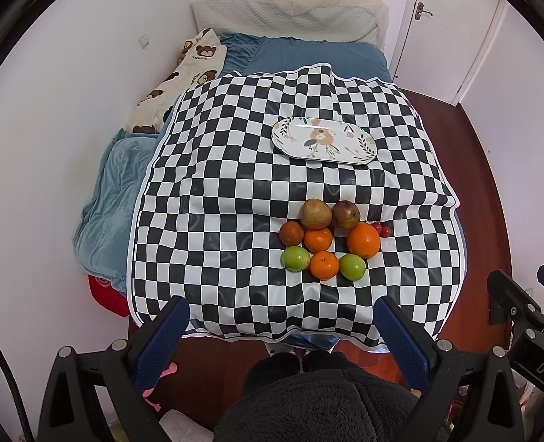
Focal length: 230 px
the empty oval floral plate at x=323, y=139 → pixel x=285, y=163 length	15 cm.
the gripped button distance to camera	Gripped button not found.
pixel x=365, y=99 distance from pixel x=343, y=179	31 cm.
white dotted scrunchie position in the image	White dotted scrunchie not visible.
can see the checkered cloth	Yes.
